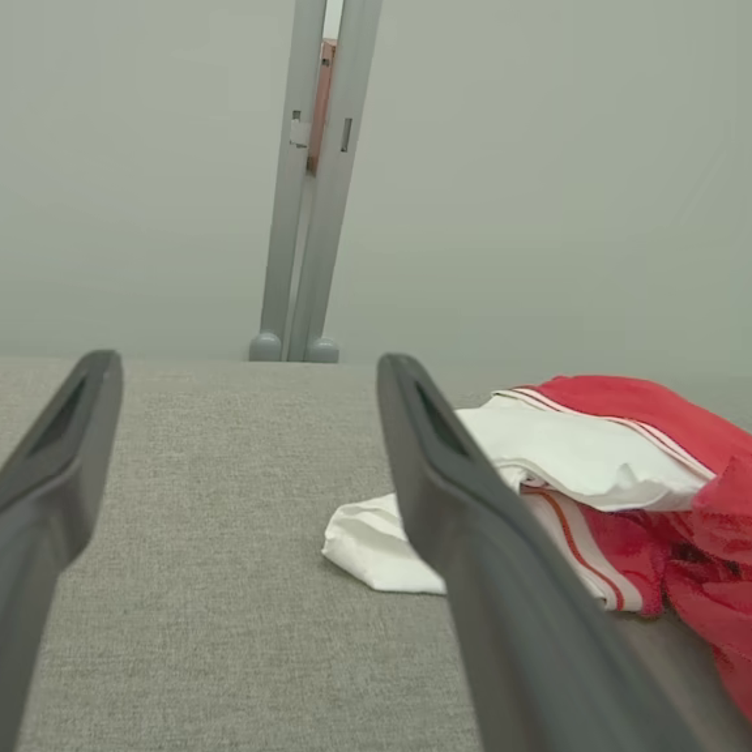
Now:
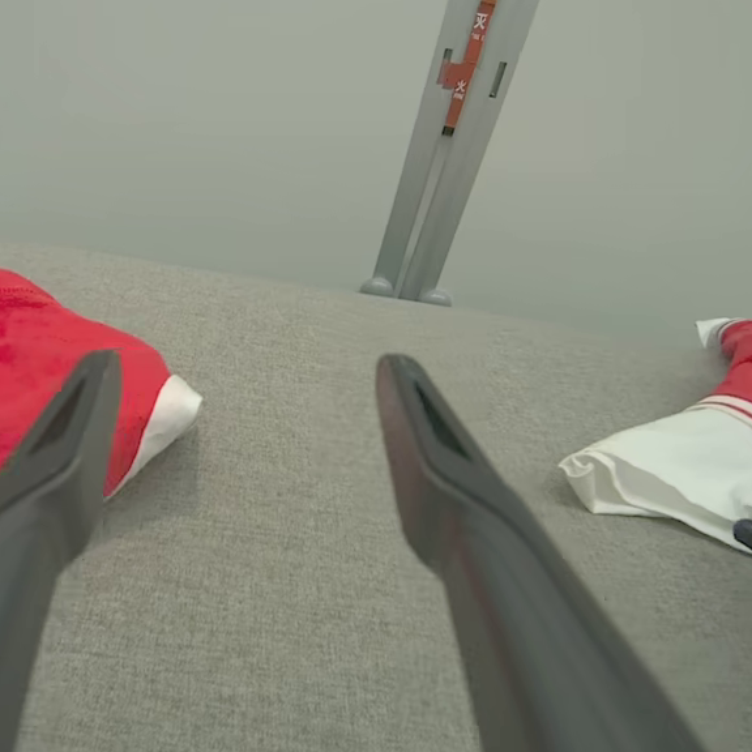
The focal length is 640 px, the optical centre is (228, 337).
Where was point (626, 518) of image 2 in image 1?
hidden
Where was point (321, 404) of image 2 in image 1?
[176, 497]
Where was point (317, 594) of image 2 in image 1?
[163, 724]
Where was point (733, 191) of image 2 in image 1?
[577, 212]
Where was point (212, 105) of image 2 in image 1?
[73, 184]
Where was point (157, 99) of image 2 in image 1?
[16, 184]
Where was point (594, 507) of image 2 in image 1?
hidden
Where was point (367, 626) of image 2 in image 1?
[217, 751]
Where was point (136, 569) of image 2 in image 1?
out of view
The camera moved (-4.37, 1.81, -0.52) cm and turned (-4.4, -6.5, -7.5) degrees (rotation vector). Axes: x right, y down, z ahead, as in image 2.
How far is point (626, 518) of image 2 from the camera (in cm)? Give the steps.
Same point in image 1: hidden, so can't triangulate
Estimated depth ≈ 27.4 cm
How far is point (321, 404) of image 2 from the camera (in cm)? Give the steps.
Same point in image 1: (176, 497)
Lens distortion: small
Corrected for the turn = (176, 497) rotated by (4.4, 6.5, 7.5) degrees = (232, 442)
Disparity in x = 232 - 321 = -89 px
Pixels from centre = 232 - 228 = 4 px
Depth = (focal length * move right - pixels from centre * move ahead) / disparity = (640 * (-4.37) - 4 * (-0.52)) / (-89) = (-2796.8 - (-2.08)) / (-89) = -2794.72 / (-89) = 31.4 cm
